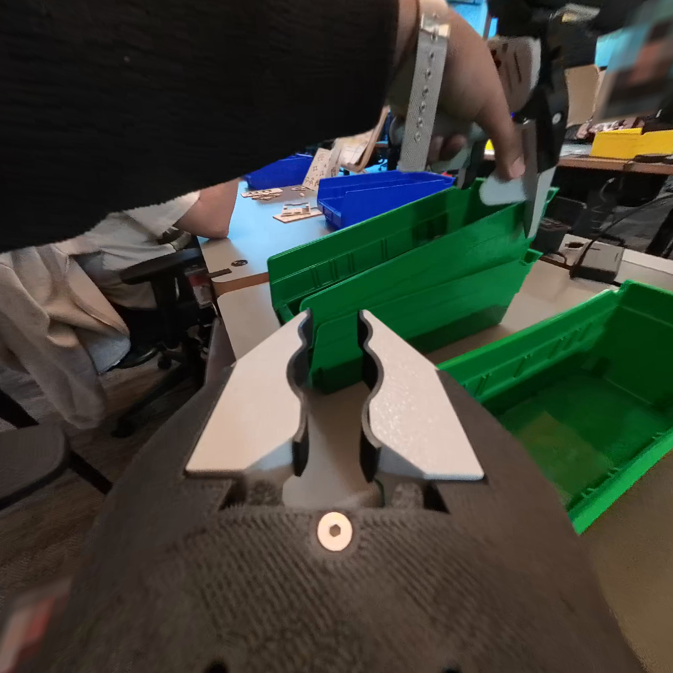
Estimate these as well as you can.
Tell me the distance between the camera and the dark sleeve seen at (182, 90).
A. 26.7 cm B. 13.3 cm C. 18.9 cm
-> B
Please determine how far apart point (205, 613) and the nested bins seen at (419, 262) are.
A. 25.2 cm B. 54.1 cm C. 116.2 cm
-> A
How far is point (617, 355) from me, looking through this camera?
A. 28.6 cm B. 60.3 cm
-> A
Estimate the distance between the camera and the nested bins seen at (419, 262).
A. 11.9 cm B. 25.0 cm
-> B
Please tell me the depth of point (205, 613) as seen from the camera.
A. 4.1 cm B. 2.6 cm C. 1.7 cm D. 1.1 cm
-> A
